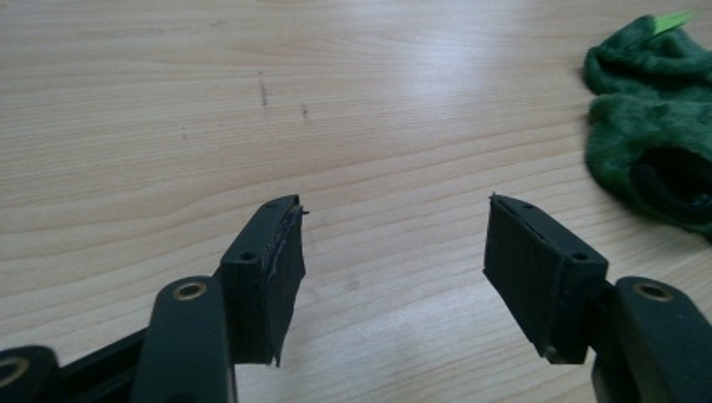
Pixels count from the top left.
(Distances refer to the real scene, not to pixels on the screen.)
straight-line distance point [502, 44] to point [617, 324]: 245 mm
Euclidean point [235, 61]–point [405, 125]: 111 mm
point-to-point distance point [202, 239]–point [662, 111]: 254 mm
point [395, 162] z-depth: 190 mm
